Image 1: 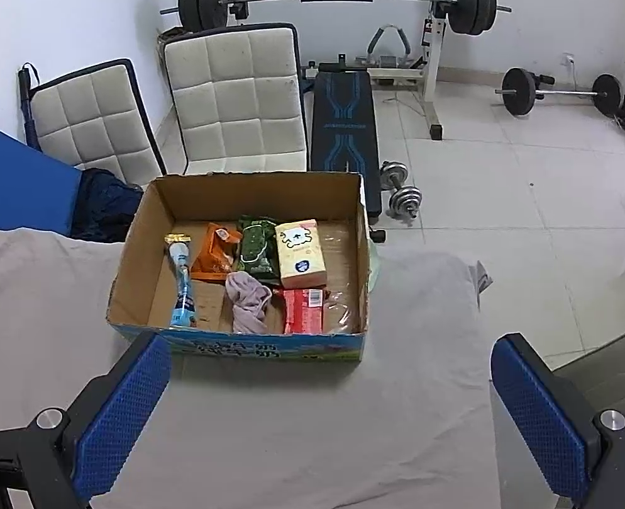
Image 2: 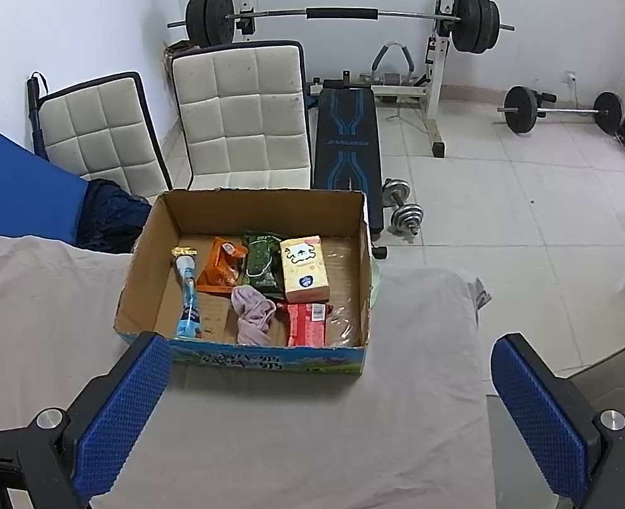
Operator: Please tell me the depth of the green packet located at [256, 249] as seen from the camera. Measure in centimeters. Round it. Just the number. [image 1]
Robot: 56
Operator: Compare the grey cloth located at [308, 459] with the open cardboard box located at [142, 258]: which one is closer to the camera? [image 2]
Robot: grey cloth
